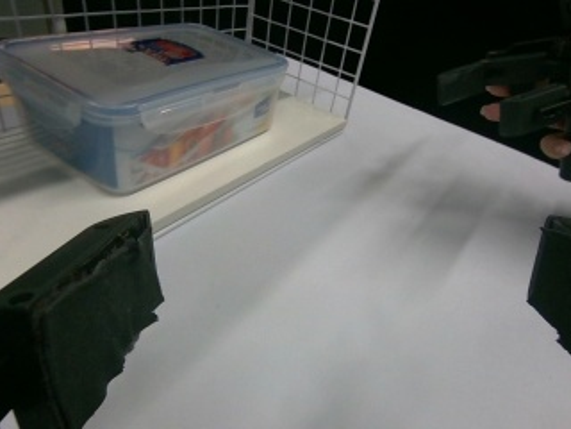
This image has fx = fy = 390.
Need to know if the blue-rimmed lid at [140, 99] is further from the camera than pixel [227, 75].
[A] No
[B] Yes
[A]

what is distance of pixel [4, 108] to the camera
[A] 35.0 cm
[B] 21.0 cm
[A]

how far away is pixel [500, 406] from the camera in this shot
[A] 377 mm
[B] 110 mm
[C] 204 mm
[C]

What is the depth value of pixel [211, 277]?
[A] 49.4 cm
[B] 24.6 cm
[B]

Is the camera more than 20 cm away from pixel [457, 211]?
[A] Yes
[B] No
[A]

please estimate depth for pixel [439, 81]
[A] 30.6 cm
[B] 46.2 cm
[A]

